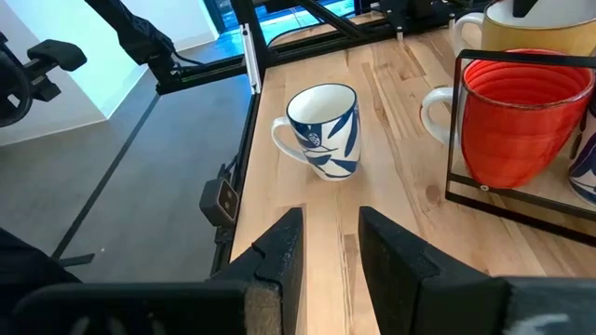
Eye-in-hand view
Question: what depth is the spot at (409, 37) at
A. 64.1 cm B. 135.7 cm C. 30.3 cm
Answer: A.

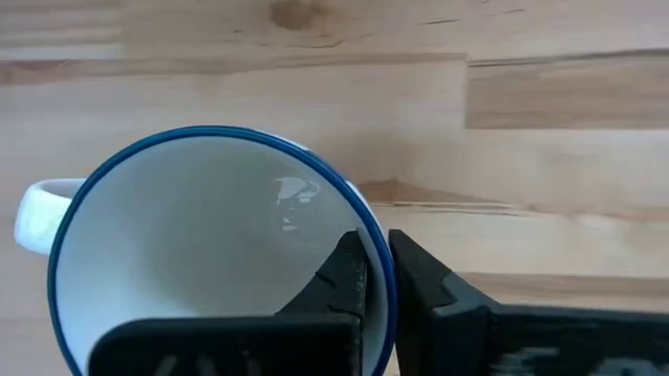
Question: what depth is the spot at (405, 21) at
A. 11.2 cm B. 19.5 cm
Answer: B.

